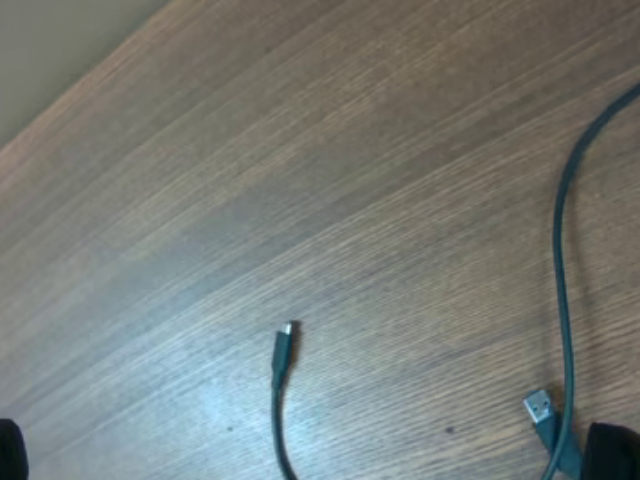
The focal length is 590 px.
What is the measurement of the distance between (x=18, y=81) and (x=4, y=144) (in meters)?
0.081

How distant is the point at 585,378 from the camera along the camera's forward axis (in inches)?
11.09

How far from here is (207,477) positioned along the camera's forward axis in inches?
14.86

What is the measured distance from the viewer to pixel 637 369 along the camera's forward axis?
0.892 feet

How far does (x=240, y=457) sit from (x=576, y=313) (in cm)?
21.9

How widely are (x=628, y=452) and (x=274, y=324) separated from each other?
0.963ft

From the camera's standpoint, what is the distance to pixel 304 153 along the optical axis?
0.374 m

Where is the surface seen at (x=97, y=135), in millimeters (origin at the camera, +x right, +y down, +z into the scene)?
(-180, -85, 470)

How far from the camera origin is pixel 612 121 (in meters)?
0.291

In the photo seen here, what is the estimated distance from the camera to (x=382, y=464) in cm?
32.4

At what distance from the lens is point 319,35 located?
1.250 ft

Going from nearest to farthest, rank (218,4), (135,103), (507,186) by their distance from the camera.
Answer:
1. (507,186)
2. (218,4)
3. (135,103)

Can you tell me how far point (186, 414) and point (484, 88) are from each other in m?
0.280

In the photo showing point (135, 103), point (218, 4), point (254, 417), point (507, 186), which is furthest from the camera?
point (135, 103)

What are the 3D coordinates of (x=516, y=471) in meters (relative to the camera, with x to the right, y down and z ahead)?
(0.098, 0.115, 0.291)

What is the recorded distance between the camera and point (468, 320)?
31.2 cm

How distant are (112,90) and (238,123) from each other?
0.135m

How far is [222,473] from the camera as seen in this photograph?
37.2cm

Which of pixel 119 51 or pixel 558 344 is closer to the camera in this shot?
pixel 558 344

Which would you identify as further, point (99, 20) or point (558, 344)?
point (99, 20)

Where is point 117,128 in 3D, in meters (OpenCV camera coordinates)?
(-0.161, -0.089, 0.461)

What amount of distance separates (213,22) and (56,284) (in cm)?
24.3
